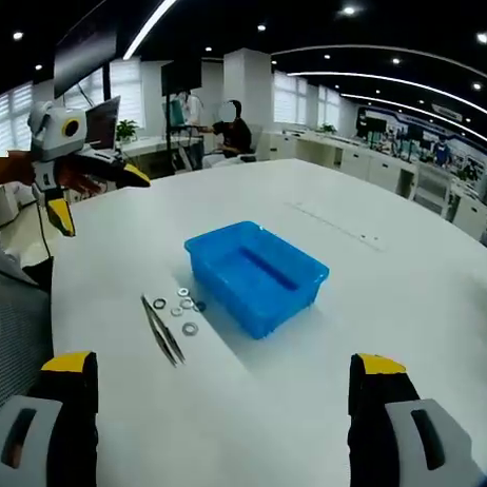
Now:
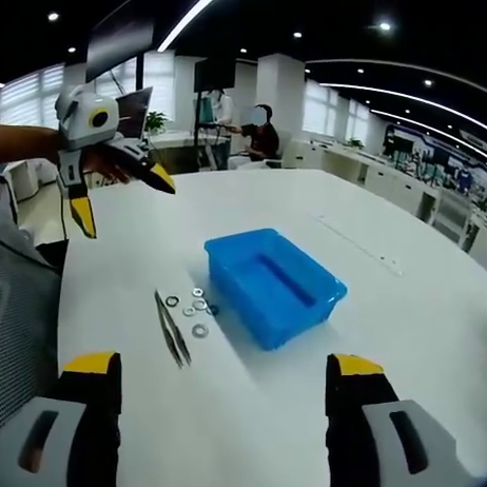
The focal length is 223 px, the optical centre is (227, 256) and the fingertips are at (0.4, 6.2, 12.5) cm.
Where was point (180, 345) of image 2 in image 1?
[172, 345]
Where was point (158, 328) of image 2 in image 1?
[149, 331]
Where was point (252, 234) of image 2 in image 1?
[231, 228]
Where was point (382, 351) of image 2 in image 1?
[374, 329]
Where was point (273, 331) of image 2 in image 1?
[260, 320]
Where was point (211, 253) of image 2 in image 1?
[192, 252]
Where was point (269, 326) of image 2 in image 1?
[256, 315]
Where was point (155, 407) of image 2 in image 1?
[154, 408]
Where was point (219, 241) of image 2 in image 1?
[199, 239]
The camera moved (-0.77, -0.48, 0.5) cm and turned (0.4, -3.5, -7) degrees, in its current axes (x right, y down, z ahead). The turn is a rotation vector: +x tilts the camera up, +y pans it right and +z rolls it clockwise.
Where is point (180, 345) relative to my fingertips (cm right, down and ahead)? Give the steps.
Match in image 1: (172, 345)
Lens distortion: small
With the camera's turn undone = (172, 345) rotated by (-0.4, 3.5, 7) degrees = (176, 339)
Shift in y = 339 - 345 = -6 px, too small to triangulate
Depth by eye ≈ 22.9 cm
Right of the camera ≈ -5.1 cm
Down from the camera ≈ 9.8 cm
From the fingertips = (right, down, depth) - fingertips = (-5.1, 9.8, 22.9) - (0.4, 6.2, 12.5) = (-5.5, 3.6, 10.4) cm
Would closing now pinch that exact spot? no
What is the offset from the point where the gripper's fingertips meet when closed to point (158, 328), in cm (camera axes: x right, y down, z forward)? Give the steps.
Match in image 1: (149, 331)
Lens distortion: small
With the camera's turn undone = (149, 331) rotated by (-0.4, 3.5, 7) degrees = (155, 322)
Shift in y = 322 - 328 = -6 px, too small to triangulate
Depth by eye ≈ 24.6 cm
Right of the camera ≈ -8.1 cm
Down from the camera ≈ 8.5 cm
From the fingertips = (right, down, depth) - fingertips = (-8.1, 8.5, 24.6) - (0.4, 6.2, 12.5) = (-8.5, 2.3, 12.1) cm
Would closing now pinch that exact spot? no
